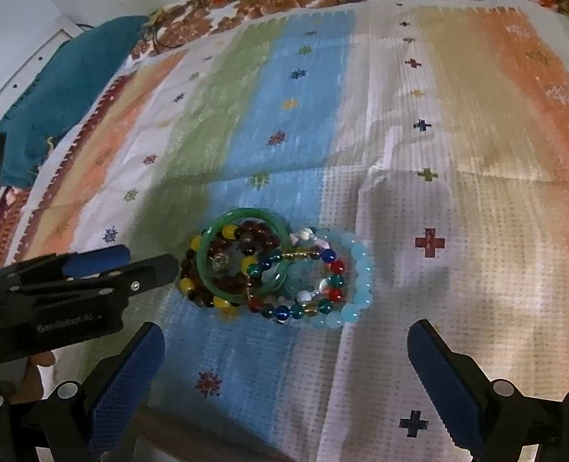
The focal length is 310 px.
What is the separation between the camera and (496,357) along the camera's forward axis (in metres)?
0.138

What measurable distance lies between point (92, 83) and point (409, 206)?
2.632 ft

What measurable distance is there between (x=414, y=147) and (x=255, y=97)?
8.28 inches

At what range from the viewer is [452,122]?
0.754 ft

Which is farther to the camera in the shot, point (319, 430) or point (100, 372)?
point (319, 430)

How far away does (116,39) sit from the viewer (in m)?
0.649

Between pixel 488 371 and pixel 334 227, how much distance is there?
14.6 centimetres

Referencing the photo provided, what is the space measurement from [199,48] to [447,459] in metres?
0.689

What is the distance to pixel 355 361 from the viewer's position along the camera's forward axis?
16.9 cm

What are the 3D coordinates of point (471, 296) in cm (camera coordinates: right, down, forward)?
(11.6, 4.0, 16.1)

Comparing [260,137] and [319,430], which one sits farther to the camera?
[260,137]

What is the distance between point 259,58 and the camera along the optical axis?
1.313 ft

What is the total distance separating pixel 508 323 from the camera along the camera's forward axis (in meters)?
0.144

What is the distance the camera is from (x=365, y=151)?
0.804 ft

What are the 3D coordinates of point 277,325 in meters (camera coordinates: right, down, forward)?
(-0.005, 0.065, 0.202)

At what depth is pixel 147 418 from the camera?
163 millimetres

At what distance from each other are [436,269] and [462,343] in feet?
0.166

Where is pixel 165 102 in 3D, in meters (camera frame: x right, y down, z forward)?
(-0.191, -0.207, 0.433)

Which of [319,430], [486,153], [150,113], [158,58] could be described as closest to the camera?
[319,430]

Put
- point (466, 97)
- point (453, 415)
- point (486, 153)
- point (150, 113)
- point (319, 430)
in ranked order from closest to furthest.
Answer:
point (453, 415)
point (319, 430)
point (486, 153)
point (466, 97)
point (150, 113)

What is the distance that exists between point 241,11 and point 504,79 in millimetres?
564

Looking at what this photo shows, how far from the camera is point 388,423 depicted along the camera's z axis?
0.464 feet

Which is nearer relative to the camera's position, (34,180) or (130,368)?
(130,368)
